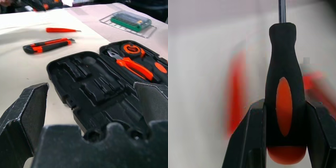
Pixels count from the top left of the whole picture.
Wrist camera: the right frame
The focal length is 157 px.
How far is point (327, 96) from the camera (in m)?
0.166
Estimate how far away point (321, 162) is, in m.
0.061
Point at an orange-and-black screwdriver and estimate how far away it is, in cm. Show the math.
Position in the image: (284, 99)
Edges: (266, 82), (302, 82)
Apparent size = 302 - 266 = 36 px
Physical size ≈ 1.9 cm
Distance from the camera = focal length · physical size / apparent size = 157 · 1.9 / 36 = 8.3 cm
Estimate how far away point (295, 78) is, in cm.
8.1
